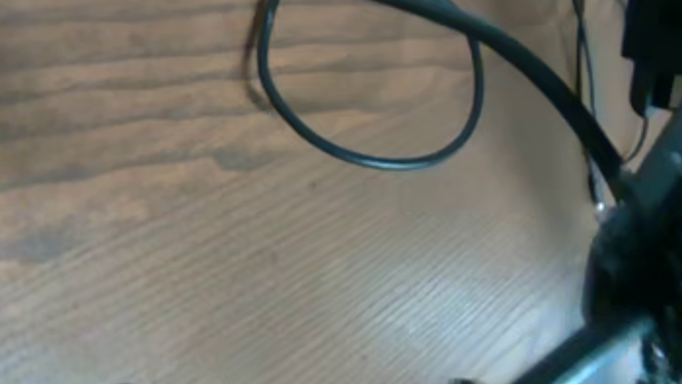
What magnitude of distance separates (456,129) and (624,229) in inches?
11.77

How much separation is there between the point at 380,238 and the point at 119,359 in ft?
0.483

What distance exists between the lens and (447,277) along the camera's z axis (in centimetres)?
35.5

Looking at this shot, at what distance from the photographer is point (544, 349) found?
450mm

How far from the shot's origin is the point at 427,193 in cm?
34.4

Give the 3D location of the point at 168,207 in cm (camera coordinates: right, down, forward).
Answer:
(-6.0, 0.5, 21.6)

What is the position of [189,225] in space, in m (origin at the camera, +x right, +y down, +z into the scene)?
(-0.054, 0.012, 0.223)

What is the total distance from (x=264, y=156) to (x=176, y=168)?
43 mm

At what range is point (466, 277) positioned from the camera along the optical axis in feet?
1.221

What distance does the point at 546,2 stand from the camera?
19.26 inches

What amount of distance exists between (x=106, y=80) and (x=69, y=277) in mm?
64

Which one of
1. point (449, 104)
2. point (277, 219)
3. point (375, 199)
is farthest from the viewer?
point (449, 104)

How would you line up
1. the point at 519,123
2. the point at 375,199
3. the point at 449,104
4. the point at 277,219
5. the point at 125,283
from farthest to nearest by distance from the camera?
the point at 519,123
the point at 449,104
the point at 375,199
the point at 277,219
the point at 125,283

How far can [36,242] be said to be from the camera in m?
0.180

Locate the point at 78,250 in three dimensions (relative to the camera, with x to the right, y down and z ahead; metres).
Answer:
(-0.081, 0.018, 0.190)

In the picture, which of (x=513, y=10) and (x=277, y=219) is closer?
(x=277, y=219)

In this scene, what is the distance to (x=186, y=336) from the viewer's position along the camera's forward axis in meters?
0.219

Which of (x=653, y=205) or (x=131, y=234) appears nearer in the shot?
(x=653, y=205)

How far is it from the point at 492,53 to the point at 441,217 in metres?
0.126

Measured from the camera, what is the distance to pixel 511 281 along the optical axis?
1.365ft

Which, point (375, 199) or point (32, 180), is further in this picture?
point (375, 199)

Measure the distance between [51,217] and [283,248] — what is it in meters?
0.099

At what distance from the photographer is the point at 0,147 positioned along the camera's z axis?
17.3 centimetres
